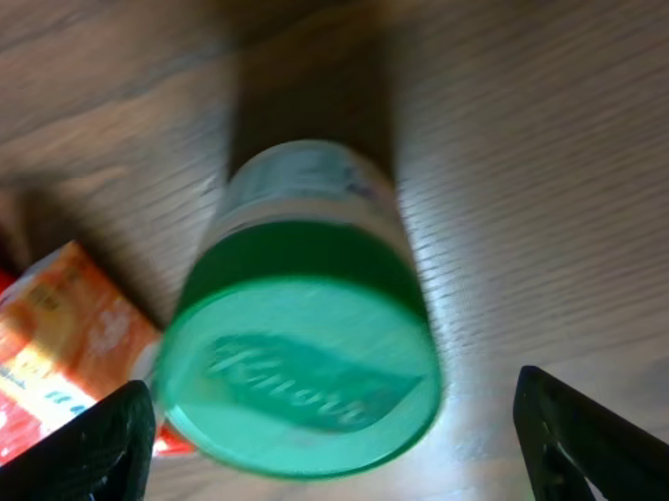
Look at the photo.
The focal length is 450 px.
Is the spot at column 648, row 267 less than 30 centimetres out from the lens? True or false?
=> true
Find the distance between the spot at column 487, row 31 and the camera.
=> around 14.0 centimetres
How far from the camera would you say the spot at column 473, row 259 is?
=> around 18.3 centimetres
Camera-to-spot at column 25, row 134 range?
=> around 15.4 centimetres
